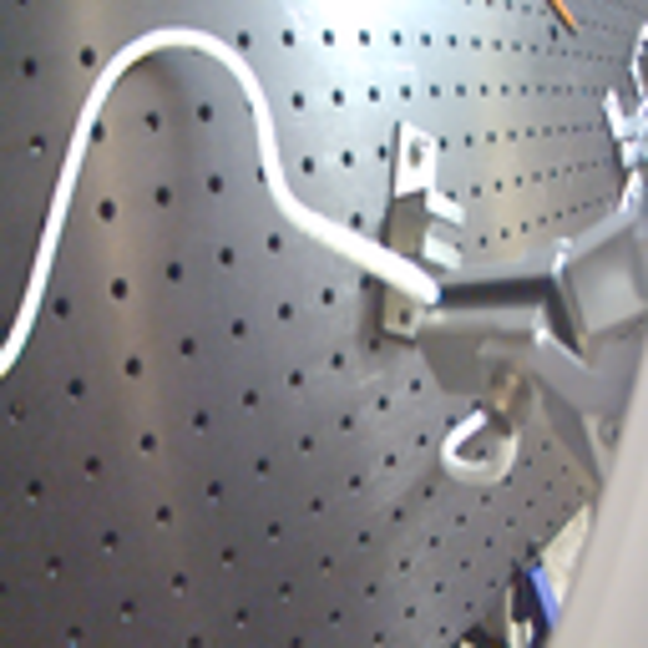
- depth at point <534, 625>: 386mm
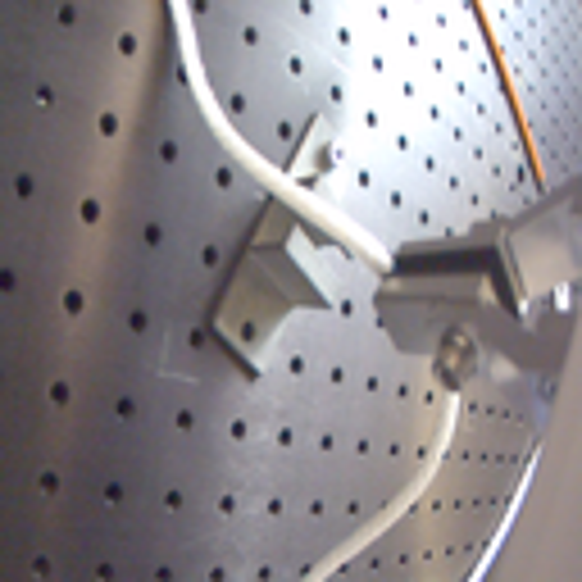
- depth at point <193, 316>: 182mm
